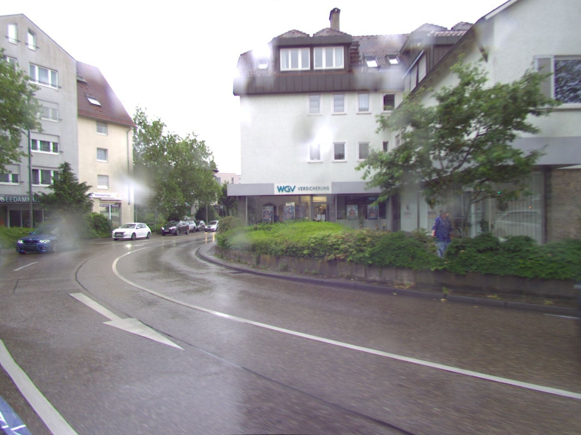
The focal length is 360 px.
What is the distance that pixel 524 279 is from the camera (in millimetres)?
6679

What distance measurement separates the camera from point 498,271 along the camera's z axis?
6943mm

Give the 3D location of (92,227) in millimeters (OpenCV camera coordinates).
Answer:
(-16876, 832, 30241)

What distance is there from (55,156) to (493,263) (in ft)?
109

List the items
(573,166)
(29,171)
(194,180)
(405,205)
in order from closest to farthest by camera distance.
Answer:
(573,166)
(405,205)
(29,171)
(194,180)

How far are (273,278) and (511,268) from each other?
604 cm

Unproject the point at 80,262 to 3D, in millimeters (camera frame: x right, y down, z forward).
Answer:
(-9116, 1891, 15349)

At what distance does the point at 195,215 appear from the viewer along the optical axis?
6388 cm

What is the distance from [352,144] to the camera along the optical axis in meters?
21.6

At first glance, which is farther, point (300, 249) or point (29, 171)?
point (29, 171)

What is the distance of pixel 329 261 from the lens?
961cm

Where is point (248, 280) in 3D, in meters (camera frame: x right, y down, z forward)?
(-1.53, 2.21, 13.01)

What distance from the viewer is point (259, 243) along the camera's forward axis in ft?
40.8

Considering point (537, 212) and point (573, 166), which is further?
point (537, 212)

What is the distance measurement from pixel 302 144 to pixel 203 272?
38.7 feet

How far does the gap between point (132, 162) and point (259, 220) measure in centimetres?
2319

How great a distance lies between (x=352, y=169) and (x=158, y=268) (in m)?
12.7

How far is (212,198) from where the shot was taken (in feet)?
177

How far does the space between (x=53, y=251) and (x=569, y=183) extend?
71.9 ft

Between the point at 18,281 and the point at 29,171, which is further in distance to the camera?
the point at 29,171

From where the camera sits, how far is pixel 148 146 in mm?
43389

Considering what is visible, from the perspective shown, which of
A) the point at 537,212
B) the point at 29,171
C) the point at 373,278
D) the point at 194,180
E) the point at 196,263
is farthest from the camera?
the point at 194,180

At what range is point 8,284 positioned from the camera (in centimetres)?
912
